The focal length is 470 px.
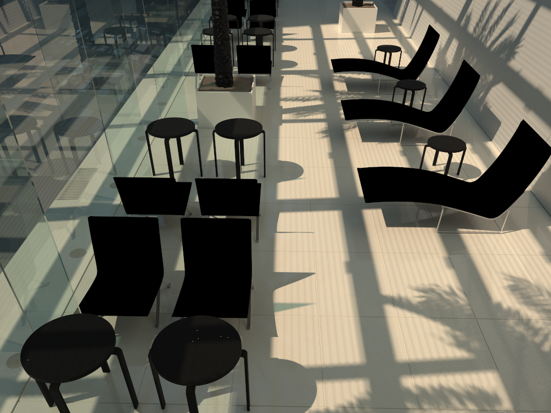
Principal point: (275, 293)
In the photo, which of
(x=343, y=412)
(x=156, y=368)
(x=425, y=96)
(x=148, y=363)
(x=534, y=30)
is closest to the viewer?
(x=156, y=368)

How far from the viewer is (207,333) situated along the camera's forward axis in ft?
12.0

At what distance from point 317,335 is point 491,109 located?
6.33 meters

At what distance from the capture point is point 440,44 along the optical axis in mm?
11312

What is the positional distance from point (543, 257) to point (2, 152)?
572 centimetres

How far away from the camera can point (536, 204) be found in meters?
6.64

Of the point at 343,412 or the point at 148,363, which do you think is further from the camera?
the point at 148,363

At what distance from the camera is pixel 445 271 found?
547 cm

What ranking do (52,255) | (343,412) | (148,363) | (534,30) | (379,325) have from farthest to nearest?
(534,30) → (379,325) → (148,363) → (343,412) → (52,255)

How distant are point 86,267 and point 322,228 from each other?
295 centimetres

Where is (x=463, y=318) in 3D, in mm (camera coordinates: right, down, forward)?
(1963, 254, 4896)

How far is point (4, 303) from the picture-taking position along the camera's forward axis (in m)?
3.86

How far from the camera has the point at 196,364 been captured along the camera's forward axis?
3.41 metres

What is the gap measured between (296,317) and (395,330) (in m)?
1.01

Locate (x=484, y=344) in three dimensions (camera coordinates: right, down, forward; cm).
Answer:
(206, 50, 462)

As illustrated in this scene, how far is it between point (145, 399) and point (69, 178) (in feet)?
8.41

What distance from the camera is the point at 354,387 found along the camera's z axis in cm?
422

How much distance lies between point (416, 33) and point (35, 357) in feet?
45.1

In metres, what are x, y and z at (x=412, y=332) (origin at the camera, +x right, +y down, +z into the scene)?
(1.39, 0.39, 4.73)

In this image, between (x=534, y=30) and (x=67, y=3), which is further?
(x=534, y=30)

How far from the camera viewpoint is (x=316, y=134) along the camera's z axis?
843 centimetres

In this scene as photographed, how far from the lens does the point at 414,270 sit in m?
5.49

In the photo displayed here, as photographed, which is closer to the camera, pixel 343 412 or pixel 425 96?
pixel 343 412
